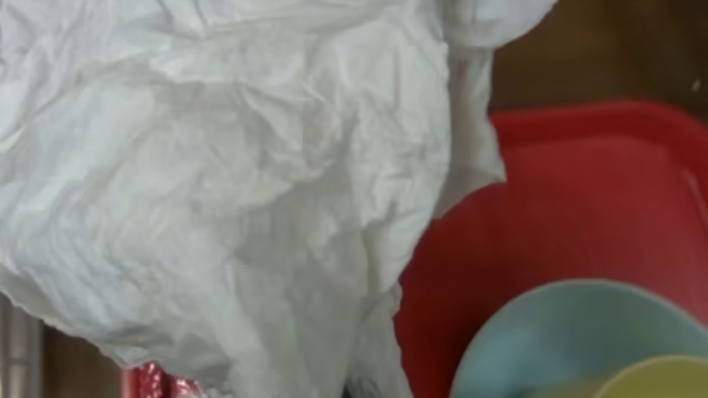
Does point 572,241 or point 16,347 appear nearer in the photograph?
point 16,347

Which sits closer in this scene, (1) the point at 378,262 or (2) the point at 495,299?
(1) the point at 378,262

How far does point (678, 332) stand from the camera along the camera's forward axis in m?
0.222

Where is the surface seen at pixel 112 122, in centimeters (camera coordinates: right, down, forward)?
(-3.9, -1.2, 8.6)

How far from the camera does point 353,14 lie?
96mm

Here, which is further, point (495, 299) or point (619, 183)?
point (619, 183)

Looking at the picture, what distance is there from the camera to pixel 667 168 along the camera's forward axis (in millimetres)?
293

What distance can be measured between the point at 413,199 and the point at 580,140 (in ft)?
0.759

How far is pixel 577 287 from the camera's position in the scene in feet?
0.726

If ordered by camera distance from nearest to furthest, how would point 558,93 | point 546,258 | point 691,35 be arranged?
1. point 546,258
2. point 558,93
3. point 691,35

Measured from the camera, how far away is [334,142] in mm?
89

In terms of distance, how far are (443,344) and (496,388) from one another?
0.095 ft

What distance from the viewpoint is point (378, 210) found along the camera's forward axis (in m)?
0.089

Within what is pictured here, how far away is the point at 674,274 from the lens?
0.276m

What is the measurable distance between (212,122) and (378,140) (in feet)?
0.088

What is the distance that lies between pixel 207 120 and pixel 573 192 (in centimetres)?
23.7

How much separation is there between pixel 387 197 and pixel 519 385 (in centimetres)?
17.7

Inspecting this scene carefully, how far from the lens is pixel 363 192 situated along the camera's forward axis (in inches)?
3.52

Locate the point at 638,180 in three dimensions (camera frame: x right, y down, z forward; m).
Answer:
(0.142, -0.010, 0.290)

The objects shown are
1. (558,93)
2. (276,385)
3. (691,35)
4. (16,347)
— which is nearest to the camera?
(276,385)

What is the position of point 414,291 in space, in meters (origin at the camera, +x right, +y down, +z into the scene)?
(0.027, 0.042, 0.258)

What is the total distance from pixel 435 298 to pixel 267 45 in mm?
187

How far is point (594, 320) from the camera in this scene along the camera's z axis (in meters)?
0.229
